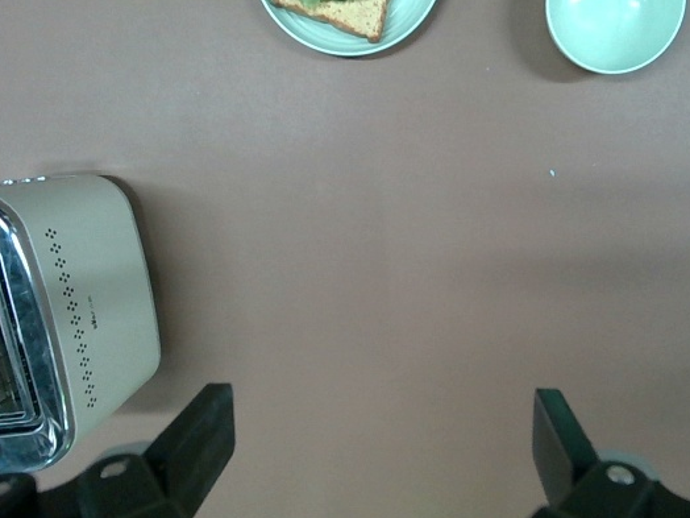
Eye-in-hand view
Is the separation between the toaster and the tool tip below 750 millimeters?
yes
